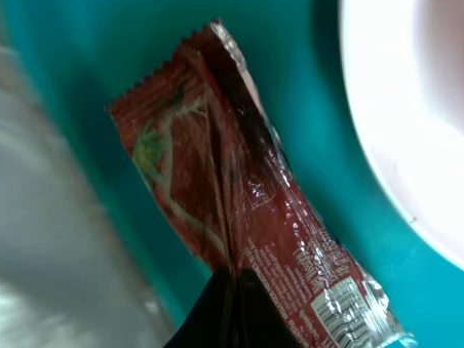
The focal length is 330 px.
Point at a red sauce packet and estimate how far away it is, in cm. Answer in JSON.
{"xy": [199, 139], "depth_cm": 9.5}
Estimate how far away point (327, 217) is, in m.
0.133
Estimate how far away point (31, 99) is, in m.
0.125
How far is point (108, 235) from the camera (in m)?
0.145
